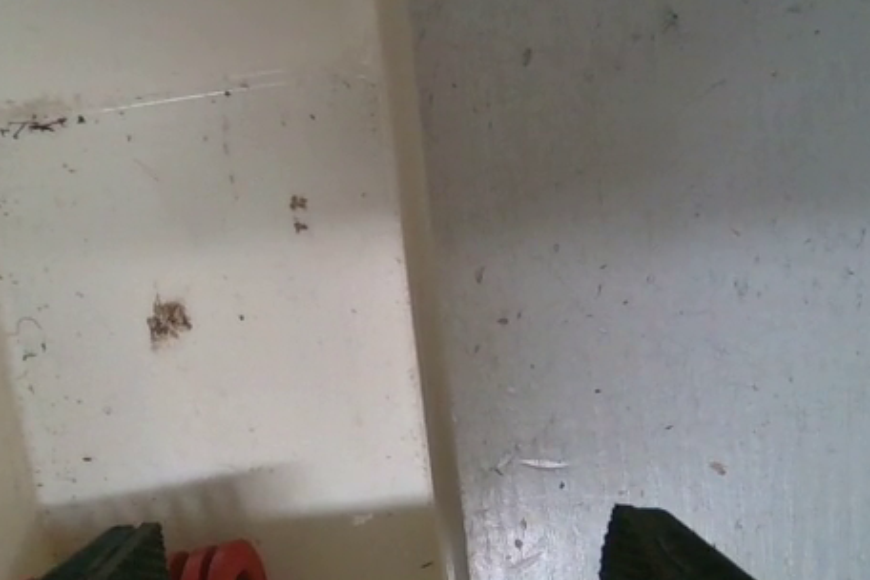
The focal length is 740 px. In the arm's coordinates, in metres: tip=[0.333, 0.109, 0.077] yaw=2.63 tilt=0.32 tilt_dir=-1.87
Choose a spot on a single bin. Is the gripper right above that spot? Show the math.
Single bin: at (182, 186)
Where the gripper would land: (396, 408)
Error right in the image ~ -0.043 m
Error up in the image ~ 0.047 m
Image right, in the arm's axes = (cos(yaw), sin(yaw)) = (cos(2.63), sin(2.63)) = (-0.872, 0.490)
Image up, in the arm's axes = (-sin(yaw), cos(yaw)) = (-0.490, -0.872)
Move = error right * image right + error up * image up = -0.043 * (-0.872, 0.490) + 0.047 * (-0.490, -0.872) = (0.014, -0.062) m
Goal = tip + move = (0.333, 0.109) + (0.014, -0.062) = (0.347, 0.047) m
Length of the move = sqrt(0.014**2 + (-0.062)**2) = 0.064 m
Lined up (within 0.02 m)? 0.064 >= 0.02, so no
